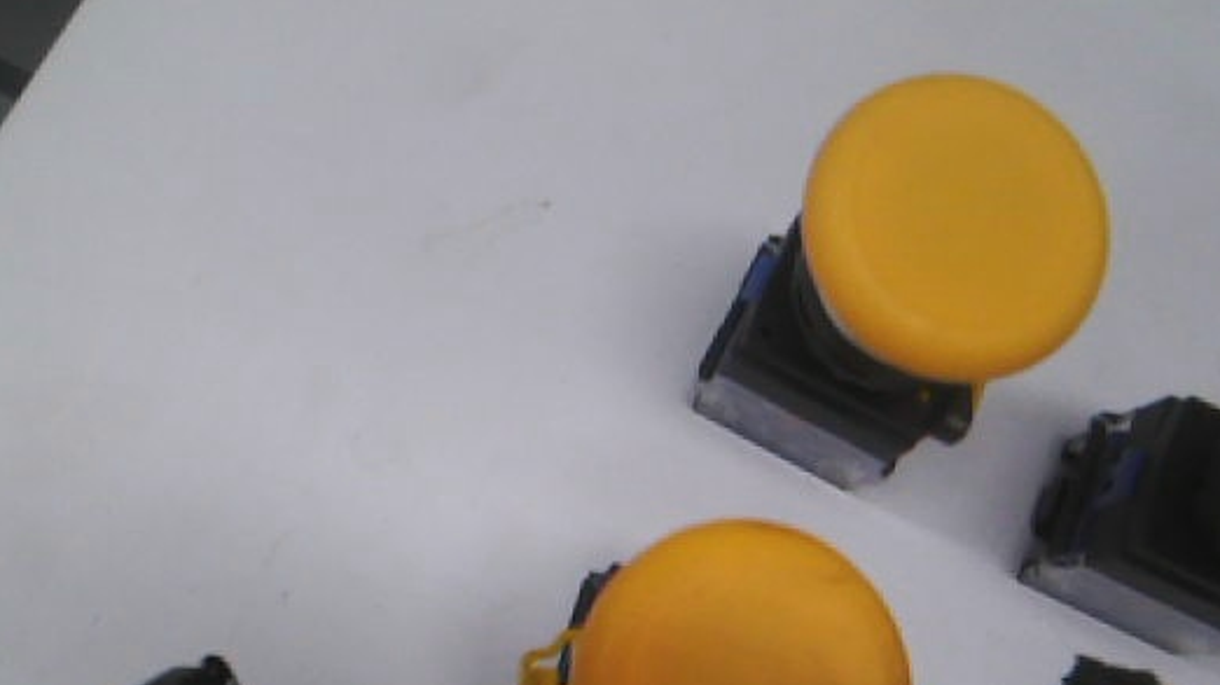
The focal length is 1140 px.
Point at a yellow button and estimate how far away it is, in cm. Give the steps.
Position in the image: (954, 223)
Edge pixels: (802, 229), (1106, 229)
Apparent size = 1106 - 802 = 304 px
Physical size ≈ 3.7 cm
Depth = focal length × physical size / apparent size = 1140 × 3.7 / 304 = 13.9 cm
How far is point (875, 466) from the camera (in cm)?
19.2
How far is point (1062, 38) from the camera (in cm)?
23.4
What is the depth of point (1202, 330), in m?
0.225
